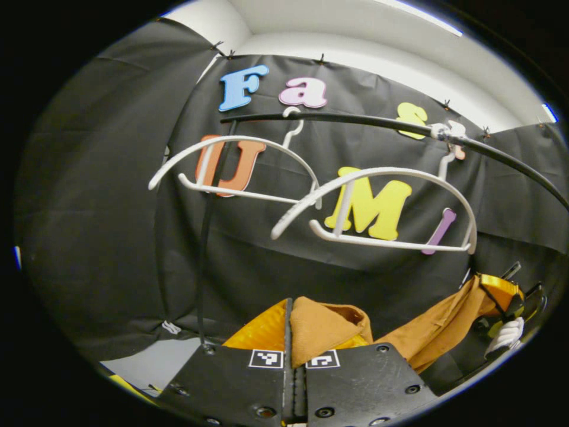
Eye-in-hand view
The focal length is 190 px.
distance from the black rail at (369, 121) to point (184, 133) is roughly 32.7 in
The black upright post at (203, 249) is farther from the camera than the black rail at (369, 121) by 6.2 in.
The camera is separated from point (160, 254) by 30.9 in.
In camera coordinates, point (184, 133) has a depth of 28.9 in.
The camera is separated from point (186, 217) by 32.0 in.
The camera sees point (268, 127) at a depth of 29.2 in.
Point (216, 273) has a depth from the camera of 32.1 in.
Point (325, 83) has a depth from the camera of 27.1 in.
